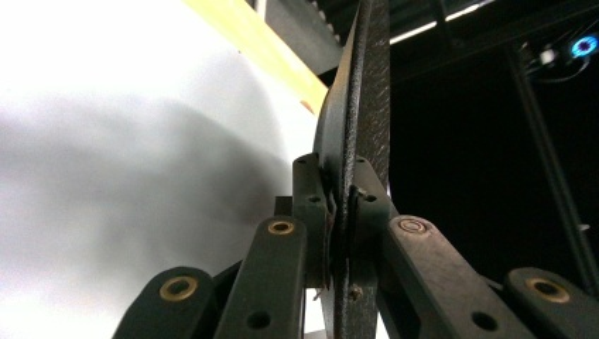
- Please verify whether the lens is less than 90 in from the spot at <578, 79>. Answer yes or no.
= yes
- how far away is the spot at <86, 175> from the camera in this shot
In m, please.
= 0.140
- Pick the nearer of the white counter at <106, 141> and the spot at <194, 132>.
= white counter at <106, 141>
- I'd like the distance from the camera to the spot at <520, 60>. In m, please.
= 1.027
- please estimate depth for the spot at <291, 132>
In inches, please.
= 12.3
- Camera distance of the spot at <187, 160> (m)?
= 0.192
